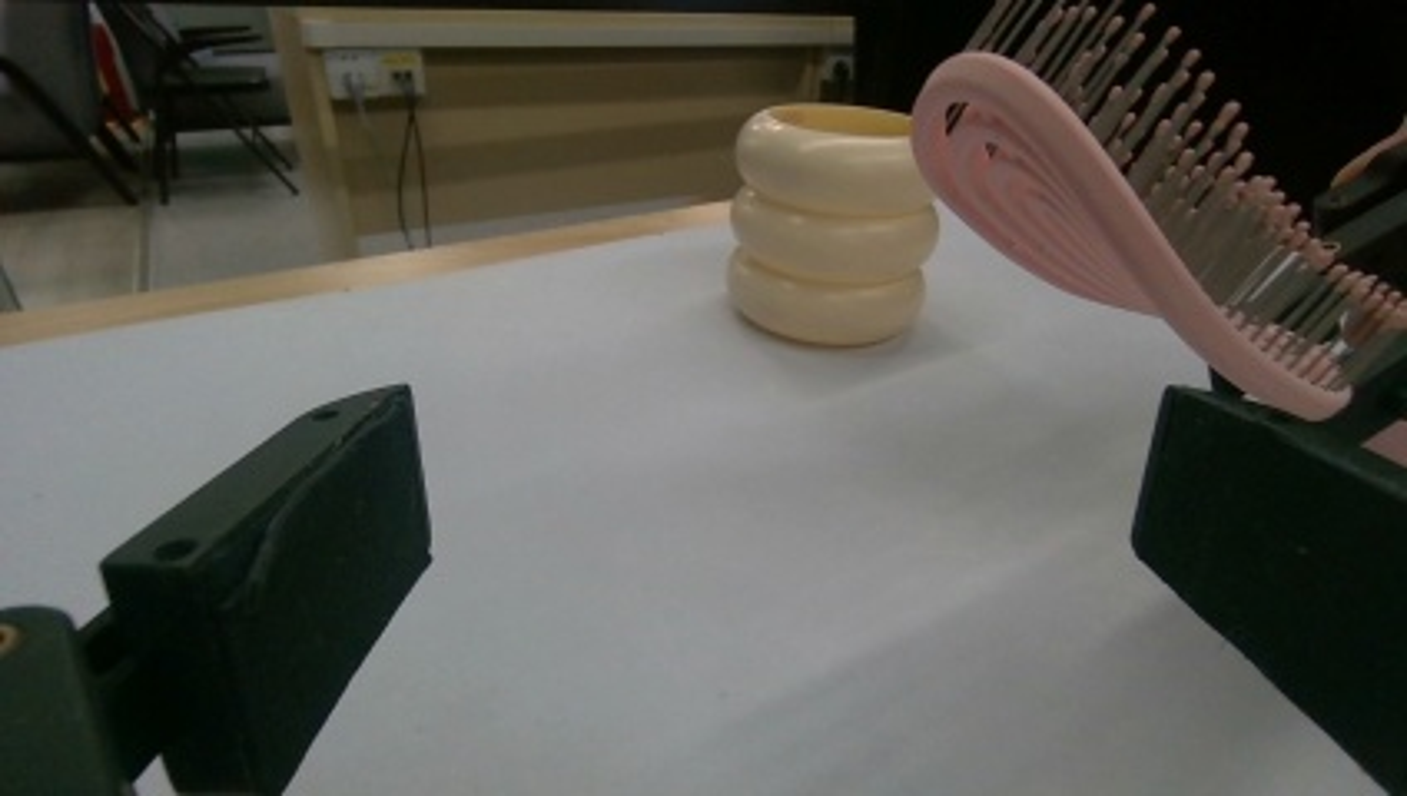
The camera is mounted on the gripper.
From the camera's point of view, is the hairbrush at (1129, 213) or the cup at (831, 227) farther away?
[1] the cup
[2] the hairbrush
1
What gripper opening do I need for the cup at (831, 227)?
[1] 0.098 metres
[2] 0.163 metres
1
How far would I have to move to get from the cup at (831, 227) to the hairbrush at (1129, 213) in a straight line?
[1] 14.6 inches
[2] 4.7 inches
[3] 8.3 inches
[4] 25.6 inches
3
